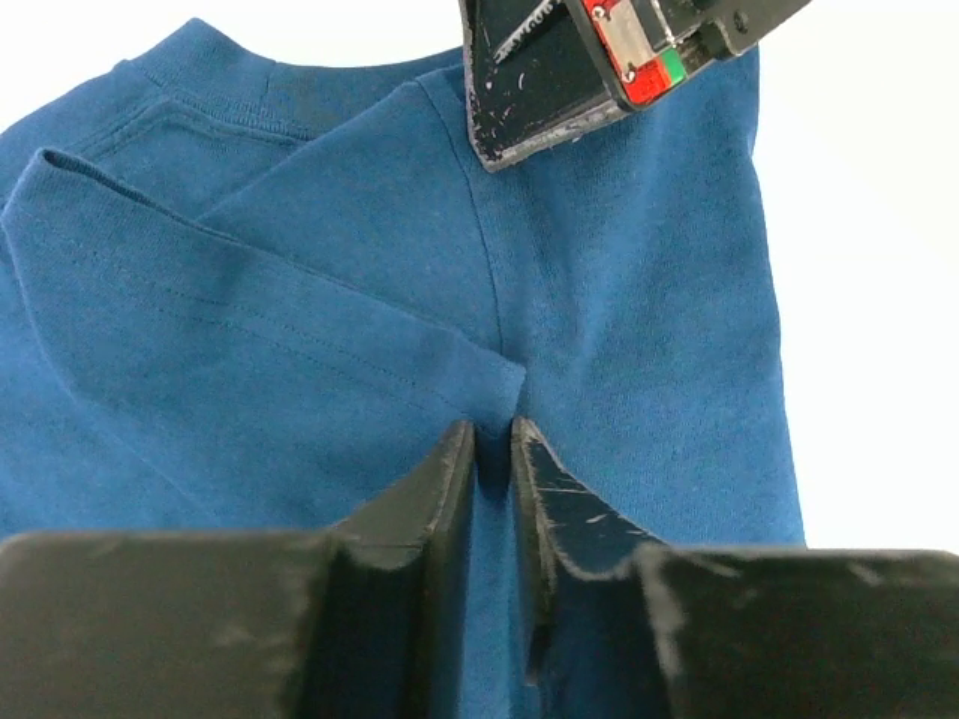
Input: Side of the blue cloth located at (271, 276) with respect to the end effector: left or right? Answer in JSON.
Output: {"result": "left"}
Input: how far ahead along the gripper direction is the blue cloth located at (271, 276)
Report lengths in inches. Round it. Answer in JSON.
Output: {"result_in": 2}
